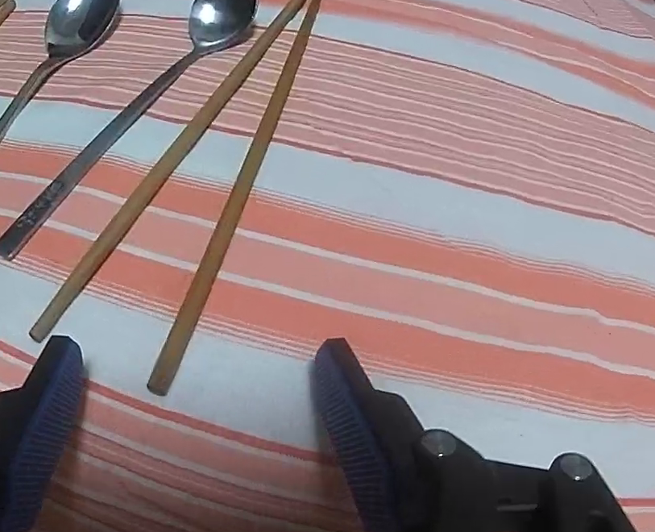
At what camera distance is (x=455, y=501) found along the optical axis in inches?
2.81

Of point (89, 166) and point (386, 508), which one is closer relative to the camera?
point (386, 508)

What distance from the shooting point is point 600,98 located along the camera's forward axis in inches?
9.40

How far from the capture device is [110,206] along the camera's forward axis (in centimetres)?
15.4

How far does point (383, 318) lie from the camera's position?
0.15m

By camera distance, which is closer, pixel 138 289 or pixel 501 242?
pixel 138 289

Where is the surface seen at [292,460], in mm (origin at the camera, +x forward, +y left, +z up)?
(120, 7, -50)

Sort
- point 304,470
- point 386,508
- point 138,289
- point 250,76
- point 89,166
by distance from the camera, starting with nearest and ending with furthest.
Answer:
point 386,508
point 304,470
point 138,289
point 89,166
point 250,76

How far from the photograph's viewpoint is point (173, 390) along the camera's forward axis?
0.409 feet

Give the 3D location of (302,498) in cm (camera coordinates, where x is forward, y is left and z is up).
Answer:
(11.5, 0.3, -5.8)

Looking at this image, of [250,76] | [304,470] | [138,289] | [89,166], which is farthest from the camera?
[250,76]

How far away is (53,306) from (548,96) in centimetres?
24.3

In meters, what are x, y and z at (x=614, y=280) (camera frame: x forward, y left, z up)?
(0.169, -0.113, -0.008)

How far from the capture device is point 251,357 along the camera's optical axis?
0.14 metres

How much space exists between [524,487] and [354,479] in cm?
3.4

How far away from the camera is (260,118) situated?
190mm

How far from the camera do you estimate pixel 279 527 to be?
0.11 meters

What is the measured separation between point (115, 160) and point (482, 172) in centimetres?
14.3

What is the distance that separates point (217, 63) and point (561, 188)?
16.2cm

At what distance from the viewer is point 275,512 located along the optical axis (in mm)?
112

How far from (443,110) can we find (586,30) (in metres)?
0.18

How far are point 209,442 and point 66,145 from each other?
126mm

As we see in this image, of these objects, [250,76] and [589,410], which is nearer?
[589,410]
